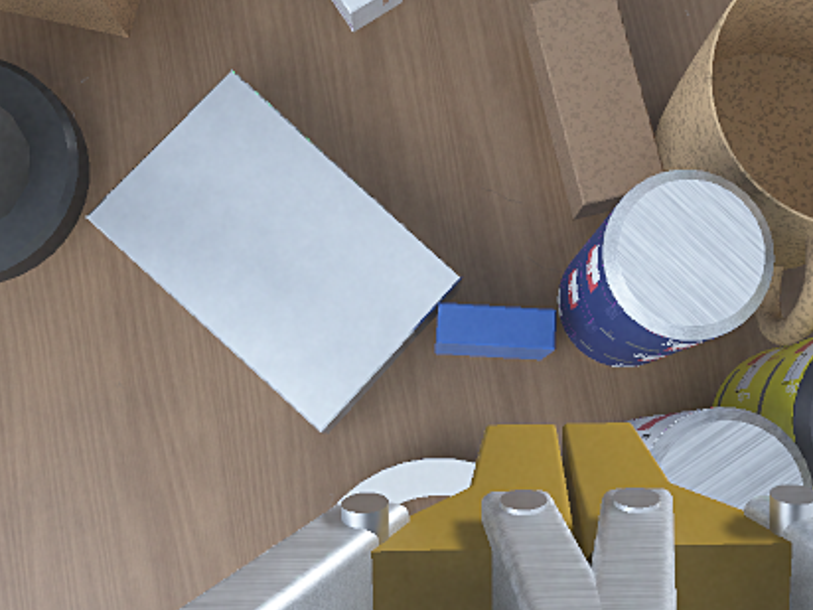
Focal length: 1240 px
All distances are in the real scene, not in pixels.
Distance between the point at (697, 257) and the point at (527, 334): 9 cm
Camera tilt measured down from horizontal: 83°
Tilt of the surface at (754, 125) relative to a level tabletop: 0°
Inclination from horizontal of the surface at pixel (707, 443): 0°
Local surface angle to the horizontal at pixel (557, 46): 0°
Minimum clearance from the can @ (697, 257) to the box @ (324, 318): 4 cm
